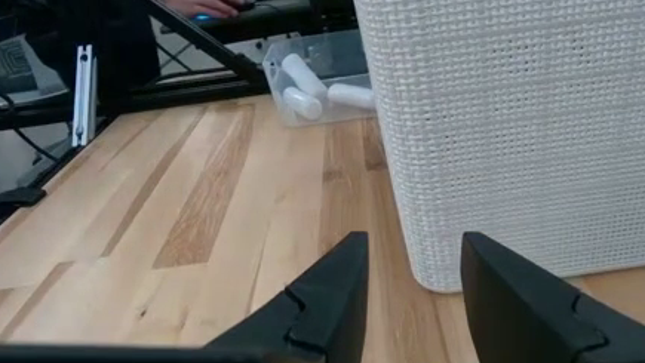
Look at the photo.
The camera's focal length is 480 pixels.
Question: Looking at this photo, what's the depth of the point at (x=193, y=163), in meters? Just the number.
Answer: 0.563

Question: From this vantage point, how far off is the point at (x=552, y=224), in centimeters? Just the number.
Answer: 27.9

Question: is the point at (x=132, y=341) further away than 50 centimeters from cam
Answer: No.

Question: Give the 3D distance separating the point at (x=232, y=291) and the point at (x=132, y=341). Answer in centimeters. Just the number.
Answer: 6.9

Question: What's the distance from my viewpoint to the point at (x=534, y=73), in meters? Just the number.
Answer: 0.225

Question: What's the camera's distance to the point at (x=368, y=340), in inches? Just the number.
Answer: 11.4

